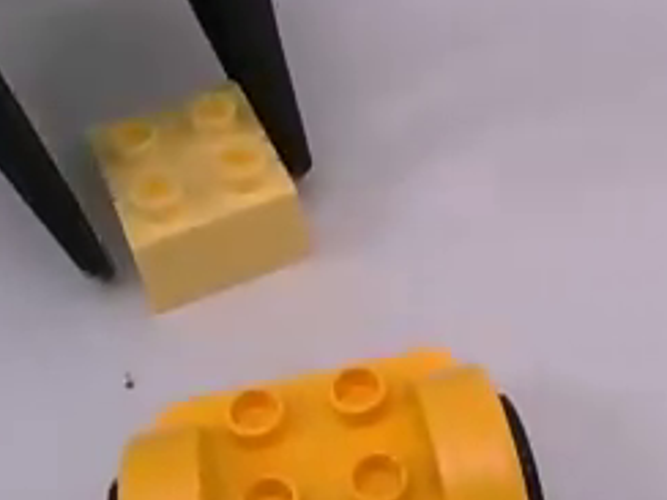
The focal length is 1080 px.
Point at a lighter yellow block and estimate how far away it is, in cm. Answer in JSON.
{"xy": [206, 195], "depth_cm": 19.9}
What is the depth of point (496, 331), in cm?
20.1
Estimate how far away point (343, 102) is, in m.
0.24
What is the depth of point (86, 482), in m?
0.18
